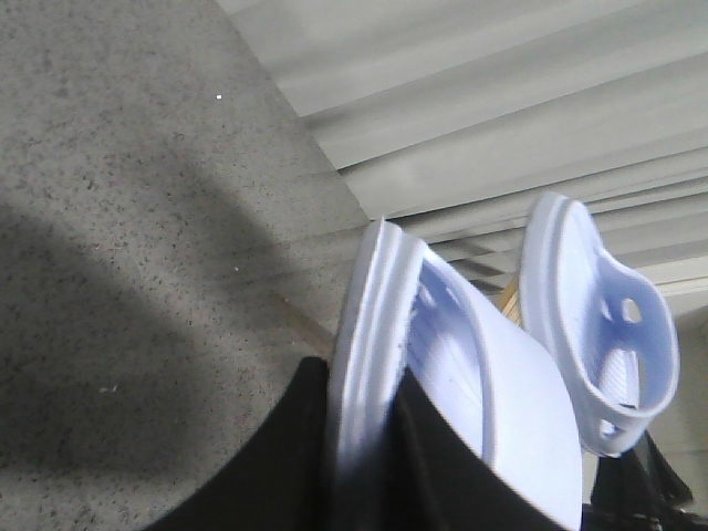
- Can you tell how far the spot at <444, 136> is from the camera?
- 0.771 m
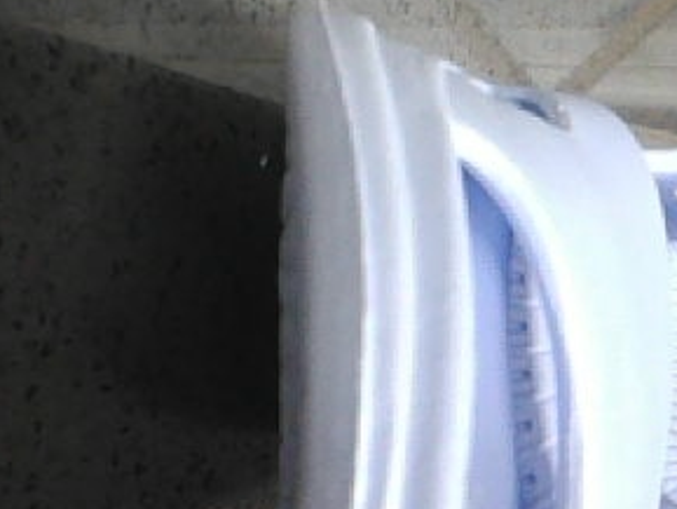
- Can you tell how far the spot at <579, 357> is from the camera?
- 0.139 m
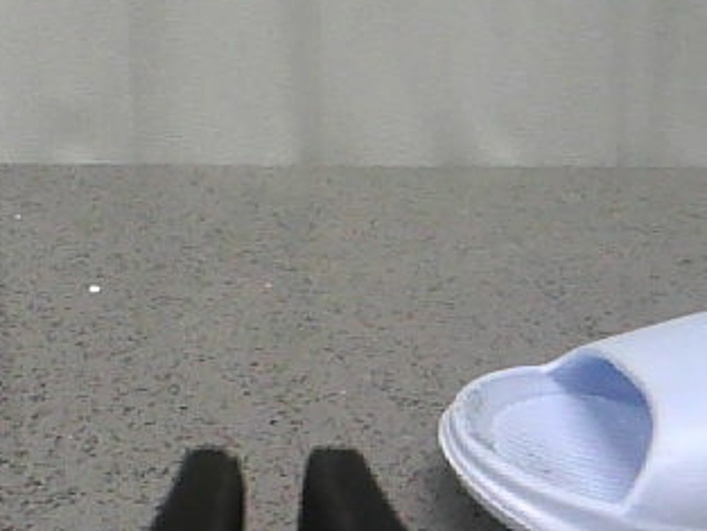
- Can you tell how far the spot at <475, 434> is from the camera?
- 0.297 m
